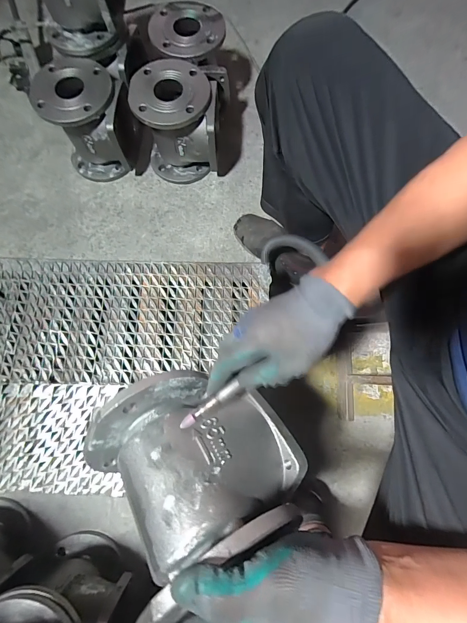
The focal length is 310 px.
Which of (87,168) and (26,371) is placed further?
(87,168)

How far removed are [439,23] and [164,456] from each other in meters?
1.340

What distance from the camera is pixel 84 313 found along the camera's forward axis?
0.553 meters

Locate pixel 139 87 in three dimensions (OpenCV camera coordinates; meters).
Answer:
(-0.194, -0.463, 0.637)

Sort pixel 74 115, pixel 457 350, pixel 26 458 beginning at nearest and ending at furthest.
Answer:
pixel 457 350 < pixel 26 458 < pixel 74 115

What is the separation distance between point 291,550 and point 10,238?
0.908 m

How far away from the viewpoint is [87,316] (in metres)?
0.552

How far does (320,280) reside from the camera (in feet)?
1.025

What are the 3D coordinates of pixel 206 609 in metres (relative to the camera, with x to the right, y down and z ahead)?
(-0.018, 0.193, 0.200)

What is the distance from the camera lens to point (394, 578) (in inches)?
8.95

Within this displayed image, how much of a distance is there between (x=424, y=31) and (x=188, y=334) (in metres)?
1.137

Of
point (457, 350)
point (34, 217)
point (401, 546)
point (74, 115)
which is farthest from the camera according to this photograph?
point (34, 217)

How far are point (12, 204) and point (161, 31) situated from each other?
54.9 cm

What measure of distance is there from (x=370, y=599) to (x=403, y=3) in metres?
1.349

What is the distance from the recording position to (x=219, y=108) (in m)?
0.782

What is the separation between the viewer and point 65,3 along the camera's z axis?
589 millimetres

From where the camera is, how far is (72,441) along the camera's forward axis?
494 mm

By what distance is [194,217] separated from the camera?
79.4 cm

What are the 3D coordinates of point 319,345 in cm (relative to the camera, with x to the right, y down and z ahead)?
(8.4, 3.3, 30.1)

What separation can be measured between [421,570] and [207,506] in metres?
0.175

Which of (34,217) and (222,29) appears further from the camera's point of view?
(34,217)

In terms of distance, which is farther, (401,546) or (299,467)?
(299,467)

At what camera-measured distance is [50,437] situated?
497 millimetres
